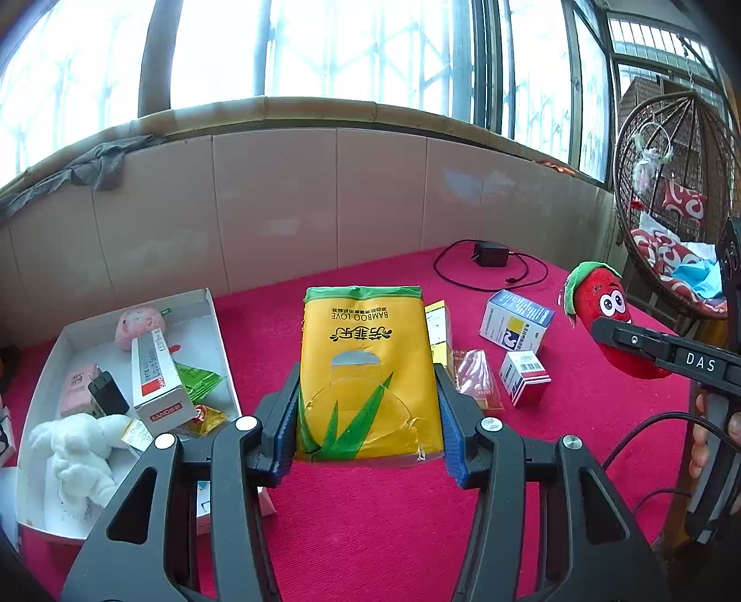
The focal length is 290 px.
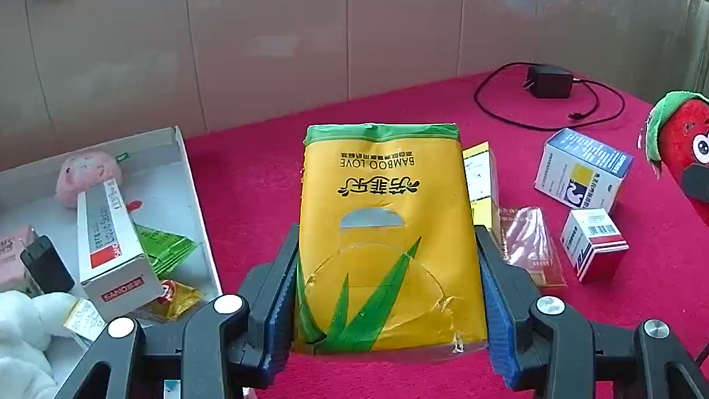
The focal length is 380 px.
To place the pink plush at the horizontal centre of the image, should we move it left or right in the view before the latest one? right
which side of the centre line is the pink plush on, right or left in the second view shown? left
